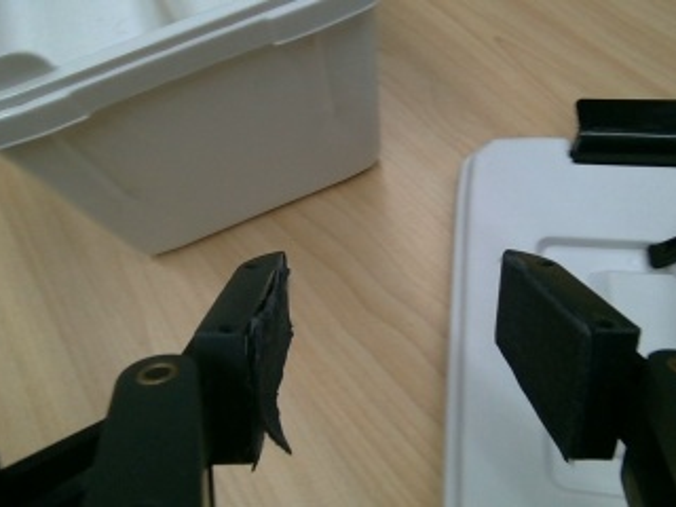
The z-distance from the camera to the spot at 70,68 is six inches.
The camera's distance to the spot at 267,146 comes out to nine inches.
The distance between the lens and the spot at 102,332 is ten inches.
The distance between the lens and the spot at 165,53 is six inches.
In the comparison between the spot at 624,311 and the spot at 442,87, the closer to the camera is the spot at 624,311.
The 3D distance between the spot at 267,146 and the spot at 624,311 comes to seven inches.
